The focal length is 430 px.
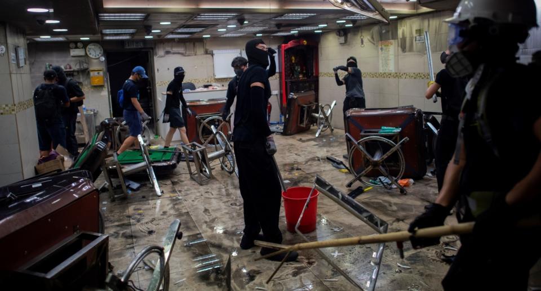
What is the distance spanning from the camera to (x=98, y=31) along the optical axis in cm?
704

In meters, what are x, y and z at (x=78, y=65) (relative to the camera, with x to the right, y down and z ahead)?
(-4.58, -1.92, 10.17)

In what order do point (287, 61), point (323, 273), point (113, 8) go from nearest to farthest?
1. point (323, 273)
2. point (113, 8)
3. point (287, 61)

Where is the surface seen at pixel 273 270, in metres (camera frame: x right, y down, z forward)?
(0.02, 1.00, 3.41)

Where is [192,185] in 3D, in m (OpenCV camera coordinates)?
(-1.10, 0.56, 5.99)

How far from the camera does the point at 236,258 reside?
11.9 ft

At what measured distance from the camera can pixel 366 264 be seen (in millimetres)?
3439

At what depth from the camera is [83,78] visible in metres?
10.3

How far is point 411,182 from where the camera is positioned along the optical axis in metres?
5.48

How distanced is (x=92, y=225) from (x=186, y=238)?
1.30 metres

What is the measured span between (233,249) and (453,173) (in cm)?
243

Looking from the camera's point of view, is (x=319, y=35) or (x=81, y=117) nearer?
(x=81, y=117)

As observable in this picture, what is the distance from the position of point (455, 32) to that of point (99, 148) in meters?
3.53

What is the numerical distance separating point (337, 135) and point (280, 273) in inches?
249

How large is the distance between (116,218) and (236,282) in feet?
6.92

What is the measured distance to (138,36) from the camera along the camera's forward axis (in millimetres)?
9750

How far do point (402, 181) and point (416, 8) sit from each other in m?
3.68

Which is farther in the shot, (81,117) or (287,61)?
(287,61)

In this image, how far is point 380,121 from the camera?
218 inches

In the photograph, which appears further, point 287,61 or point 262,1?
point 287,61

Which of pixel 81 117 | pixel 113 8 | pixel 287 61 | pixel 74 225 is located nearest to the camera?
pixel 74 225

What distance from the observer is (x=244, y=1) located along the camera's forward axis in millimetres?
6516

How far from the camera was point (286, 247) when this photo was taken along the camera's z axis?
2.79 m
